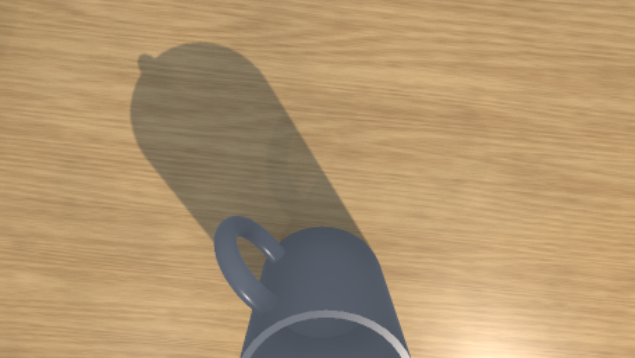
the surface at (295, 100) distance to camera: 23 centimetres.
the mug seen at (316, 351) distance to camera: 25 centimetres.
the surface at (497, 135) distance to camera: 24 centimetres.
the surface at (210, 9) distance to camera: 22 centimetres.
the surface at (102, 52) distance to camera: 22 centimetres.
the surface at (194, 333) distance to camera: 26 centimetres.
